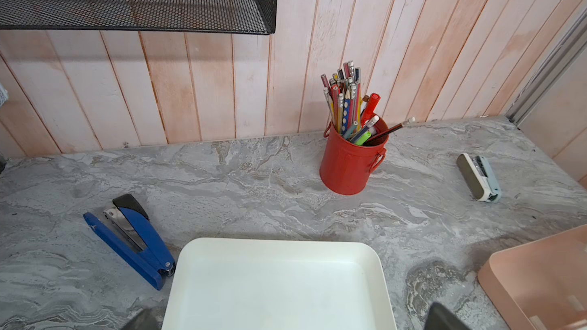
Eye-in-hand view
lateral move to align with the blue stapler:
Left 0.22 meters
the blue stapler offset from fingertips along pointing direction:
0.23 meters
